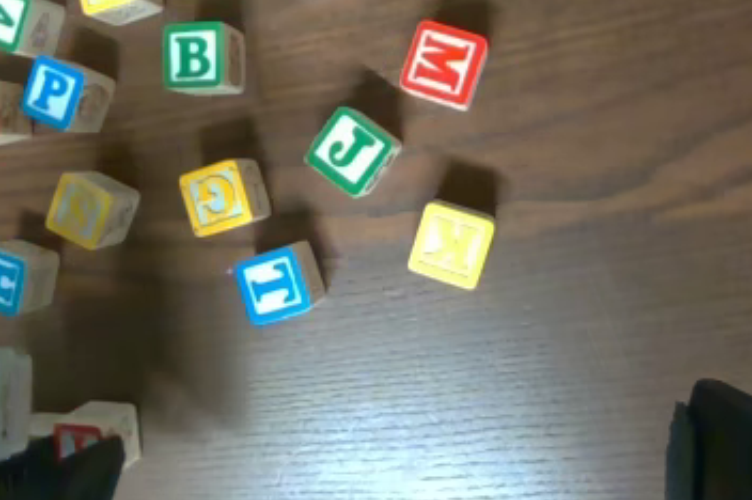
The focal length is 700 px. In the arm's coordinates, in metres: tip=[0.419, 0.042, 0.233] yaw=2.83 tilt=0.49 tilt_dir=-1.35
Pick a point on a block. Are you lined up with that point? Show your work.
Block: pixel (453, 238)
Spot straight below the gripper: (438, 284)
Offset right in the picture ≈ 0.006 m
Offset up in the picture ≈ 0.020 m
Picture right, in the arm's axes = (cos(yaw), sin(yaw)) = (cos(2.83), sin(2.83)) = (-0.952, 0.307)
Picture up, in the arm's axes = (-sin(yaw), cos(yaw)) = (-0.307, -0.952)
Move = offset right · picture right + offset up · picture up = 0.006 · (-0.952, 0.307) + 0.020 · (-0.307, -0.952) = (-0.012, -0.017) m
New position = tip + move = (0.419, 0.042) + (-0.012, -0.017) = (0.407, 0.025) m
Distance to move = √((-0.012)² + (-0.017)²) = 0.021 m
Lined up (within 0.02 m)? 0.021 ≥ 0.02, so no
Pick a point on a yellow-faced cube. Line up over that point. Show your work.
Yellow-faced cube: pixel (221, 189)
Spot straight below the gripper: (438, 284)
Offset right in the picture ≈ -0.100 m
Offset up in the picture ≈ 0.041 m
Picture right, in the arm's axes = (cos(yaw), sin(yaw)) = (cos(2.83), sin(2.83)) = (-0.952, 0.307)
Picture up, in the arm's axes = (-sin(yaw), cos(yaw)) = (-0.307, -0.952)
Move = offset right · picture right + offset up · picture up = -0.100 · (-0.952, 0.307) + 0.041 · (-0.307, -0.952) = (0.083, -0.070) m
New position = tip + move = (0.419, 0.042) + (0.083, -0.070) = (0.502, -0.028) m
Distance to move = √(0.083² + (-0.070)²) = 0.109 m
Already lined up (within 0.02 m)? 0.109 ≥ 0.02, so no
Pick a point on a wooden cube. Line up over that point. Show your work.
Wooden cube: pixel (92, 208)
Spot straight below the gripper: (438, 284)
Offset right in the picture ≈ -0.168 m
Offset up in the picture ≈ 0.032 m
Picture right, in the arm's axes = (cos(yaw), sin(yaw)) = (cos(2.83), sin(2.83)) = (-0.952, 0.307)
Picture up, in the arm's axes = (-sin(yaw), cos(yaw)) = (-0.307, -0.952)
Move = offset right · picture right + offset up · picture up = -0.168 · (-0.952, 0.307) + 0.032 · (-0.307, -0.952) = (0.150, -0.082) m
New position = tip + move = (0.419, 0.042) + (0.150, -0.082) = (0.569, -0.040) m
Distance to move = √(0.150² + (-0.082)²) = 0.171 m
Already lined up (within 0.02 m)? 0.171 ≥ 0.02, so no
